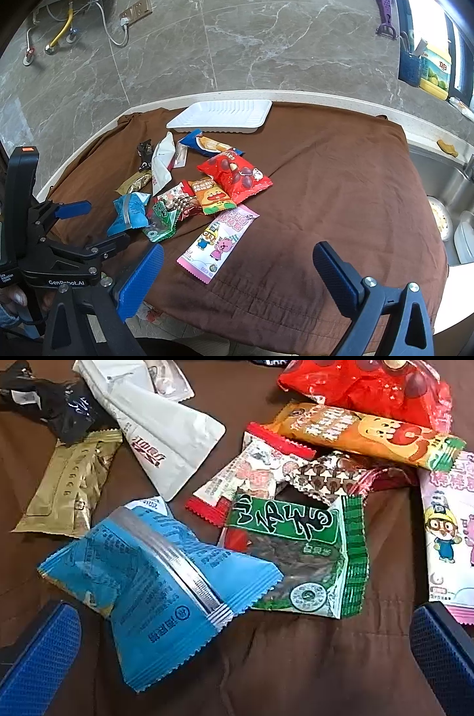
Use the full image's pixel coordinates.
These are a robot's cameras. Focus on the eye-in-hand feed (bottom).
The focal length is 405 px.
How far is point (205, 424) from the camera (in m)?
0.234
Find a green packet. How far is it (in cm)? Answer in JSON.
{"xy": [310, 555], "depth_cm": 18.8}
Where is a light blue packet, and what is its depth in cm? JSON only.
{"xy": [152, 582], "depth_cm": 15.9}
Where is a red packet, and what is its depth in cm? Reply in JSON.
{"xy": [368, 374], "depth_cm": 24.2}
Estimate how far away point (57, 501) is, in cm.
20.9
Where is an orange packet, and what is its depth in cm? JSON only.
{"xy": [361, 434], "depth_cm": 22.1}
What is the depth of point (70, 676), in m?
0.169
